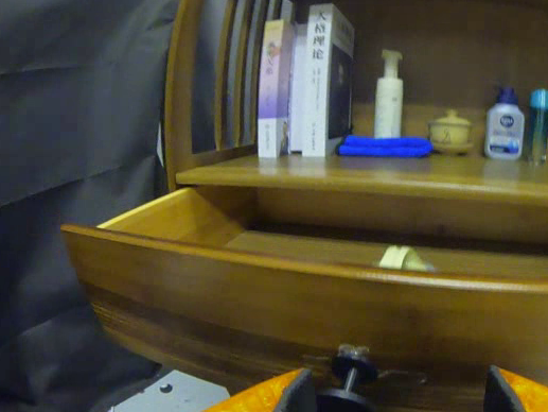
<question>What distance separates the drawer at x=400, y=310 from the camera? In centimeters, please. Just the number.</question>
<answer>13.0</answer>
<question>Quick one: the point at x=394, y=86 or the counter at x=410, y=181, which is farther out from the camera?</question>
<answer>point at x=394, y=86</answer>
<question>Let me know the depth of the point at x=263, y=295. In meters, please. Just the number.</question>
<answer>0.161</answer>
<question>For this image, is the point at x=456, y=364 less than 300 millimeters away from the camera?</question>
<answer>Yes.</answer>
